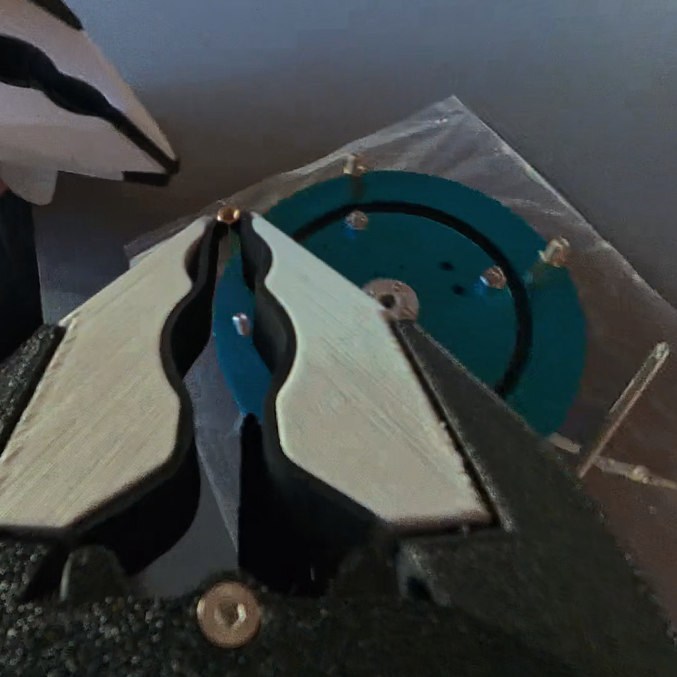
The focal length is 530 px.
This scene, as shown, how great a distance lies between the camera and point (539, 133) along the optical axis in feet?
0.827

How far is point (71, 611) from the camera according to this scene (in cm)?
5.1

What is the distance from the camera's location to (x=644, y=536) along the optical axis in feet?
0.617

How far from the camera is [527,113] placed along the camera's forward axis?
257 mm

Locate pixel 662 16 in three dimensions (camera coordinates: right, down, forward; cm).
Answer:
(15.5, -16.3, 28.2)

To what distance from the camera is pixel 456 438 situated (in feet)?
0.265

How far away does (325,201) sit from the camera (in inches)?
8.13

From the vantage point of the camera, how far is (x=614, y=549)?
0.072 metres

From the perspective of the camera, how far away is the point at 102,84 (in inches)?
6.44

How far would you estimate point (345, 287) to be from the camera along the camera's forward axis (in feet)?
0.348
